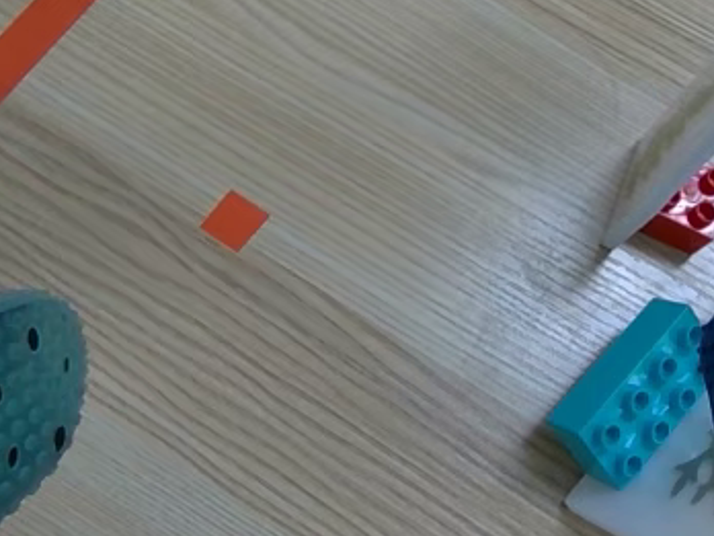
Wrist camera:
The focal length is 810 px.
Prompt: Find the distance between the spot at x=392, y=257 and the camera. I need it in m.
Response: 0.326m

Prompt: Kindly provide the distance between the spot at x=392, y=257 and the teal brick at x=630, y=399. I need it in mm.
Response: 110mm

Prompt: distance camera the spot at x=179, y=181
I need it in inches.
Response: 13.2in

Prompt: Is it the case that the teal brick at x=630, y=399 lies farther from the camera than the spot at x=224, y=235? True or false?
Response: false

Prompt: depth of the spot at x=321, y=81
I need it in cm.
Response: 35.1cm

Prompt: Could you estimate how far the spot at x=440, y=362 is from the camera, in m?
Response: 0.312m

